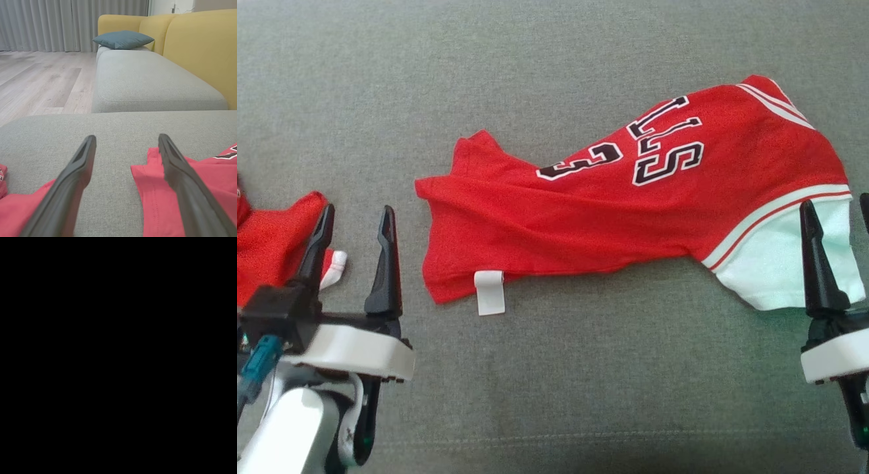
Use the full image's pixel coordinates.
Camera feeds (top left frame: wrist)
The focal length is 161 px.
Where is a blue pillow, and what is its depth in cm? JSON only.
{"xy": [123, 39], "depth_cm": 155.0}
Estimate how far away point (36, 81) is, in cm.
172.2
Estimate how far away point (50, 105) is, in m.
1.26
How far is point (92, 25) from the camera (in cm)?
320.6
